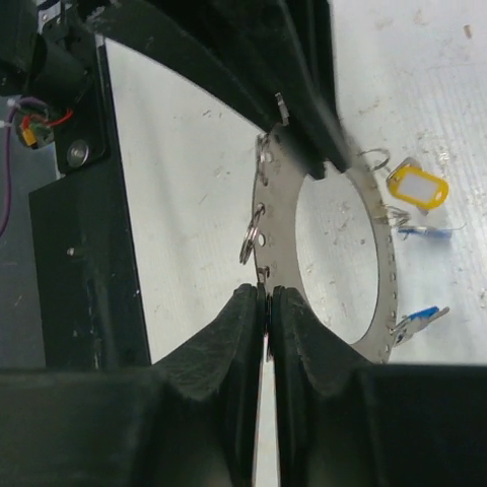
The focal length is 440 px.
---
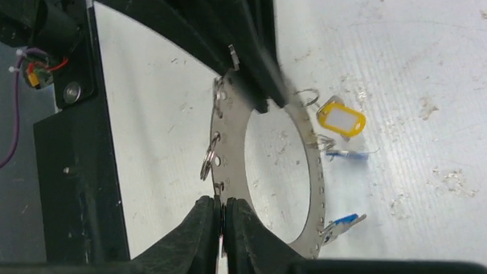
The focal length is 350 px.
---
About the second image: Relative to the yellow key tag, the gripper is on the left.
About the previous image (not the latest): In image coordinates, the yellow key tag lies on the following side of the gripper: right.
